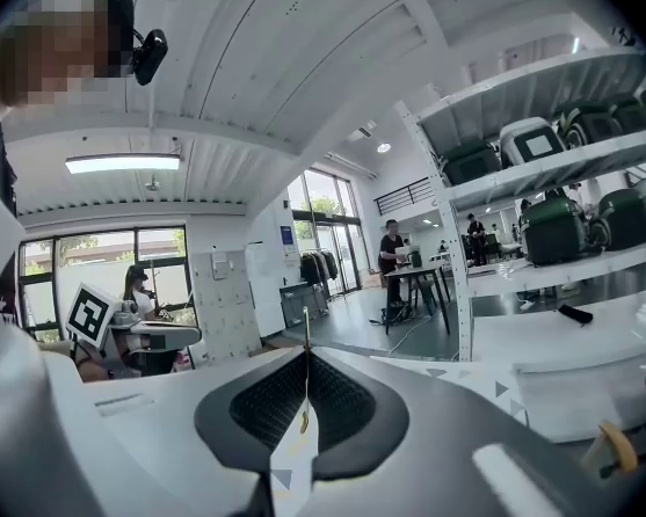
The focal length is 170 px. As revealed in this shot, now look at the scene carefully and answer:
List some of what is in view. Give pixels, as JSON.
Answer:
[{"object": "spoon", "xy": [307, 334]}]

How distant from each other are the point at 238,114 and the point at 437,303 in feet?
12.10

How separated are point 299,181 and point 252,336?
4316 millimetres

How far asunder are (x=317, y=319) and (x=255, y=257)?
1.65 m

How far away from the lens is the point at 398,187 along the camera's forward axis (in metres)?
6.18

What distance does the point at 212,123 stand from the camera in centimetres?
129.0

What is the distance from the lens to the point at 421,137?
688mm

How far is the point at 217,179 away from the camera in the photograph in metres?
2.27

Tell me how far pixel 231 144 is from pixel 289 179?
102.3cm

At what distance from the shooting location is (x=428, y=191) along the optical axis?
552.3 cm

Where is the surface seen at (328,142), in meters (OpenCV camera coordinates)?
(0.077, -1.337, 1.812)

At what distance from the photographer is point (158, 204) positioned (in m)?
2.21

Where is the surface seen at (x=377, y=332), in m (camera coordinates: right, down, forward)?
(0.704, 0.938, 2.100)

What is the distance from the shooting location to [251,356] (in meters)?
2.43

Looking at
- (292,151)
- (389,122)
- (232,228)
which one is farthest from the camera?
(389,122)

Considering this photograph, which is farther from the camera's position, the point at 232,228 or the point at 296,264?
the point at 296,264

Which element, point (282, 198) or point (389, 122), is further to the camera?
point (389, 122)

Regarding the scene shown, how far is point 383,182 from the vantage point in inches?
257.51
